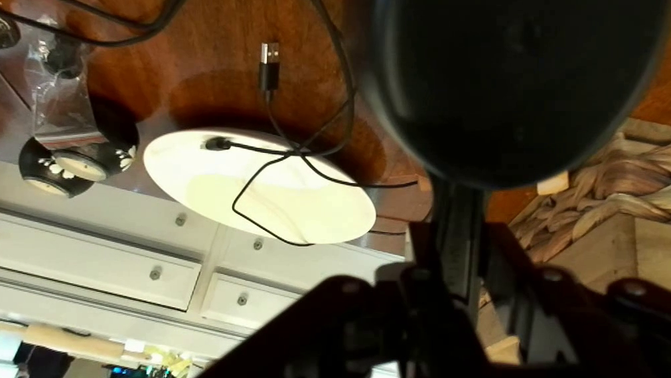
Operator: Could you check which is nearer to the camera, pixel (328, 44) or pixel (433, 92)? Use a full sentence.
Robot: In the comparison between pixel (328, 44) and pixel (433, 92), the closer to the camera is pixel (433, 92).
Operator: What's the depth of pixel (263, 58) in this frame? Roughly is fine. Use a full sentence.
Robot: In camera coordinates, pixel (263, 58) has a depth of 32 cm.
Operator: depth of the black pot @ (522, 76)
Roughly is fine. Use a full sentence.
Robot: The black pot @ (522, 76) has a depth from the camera of 12 cm.
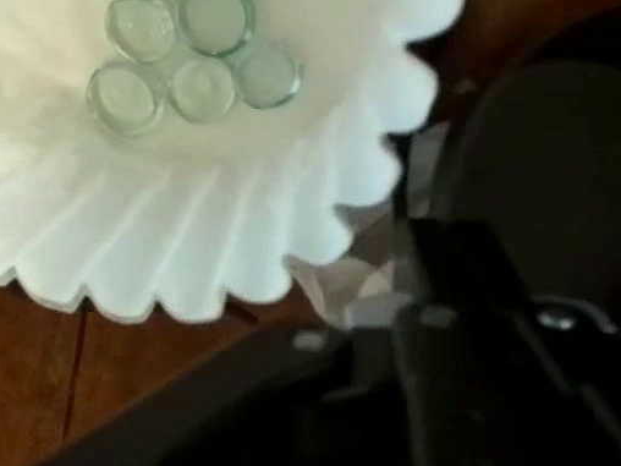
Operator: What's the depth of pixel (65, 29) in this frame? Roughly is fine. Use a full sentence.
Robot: In camera coordinates, pixel (65, 29) has a depth of 22 cm.
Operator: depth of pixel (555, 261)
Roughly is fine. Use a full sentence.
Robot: Pixel (555, 261) has a depth from the camera of 21 cm.
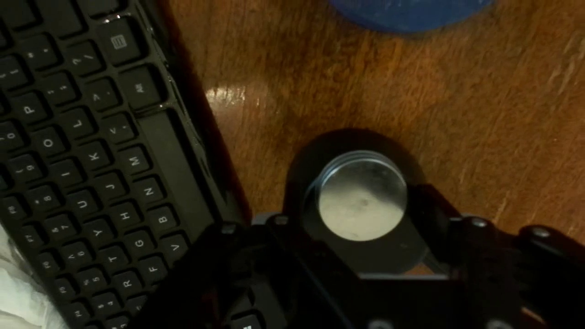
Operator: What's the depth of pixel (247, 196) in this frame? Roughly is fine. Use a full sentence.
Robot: In camera coordinates, pixel (247, 196) has a depth of 21 cm.
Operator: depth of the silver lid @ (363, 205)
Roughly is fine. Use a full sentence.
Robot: The silver lid @ (363, 205) has a depth from the camera of 16 cm.
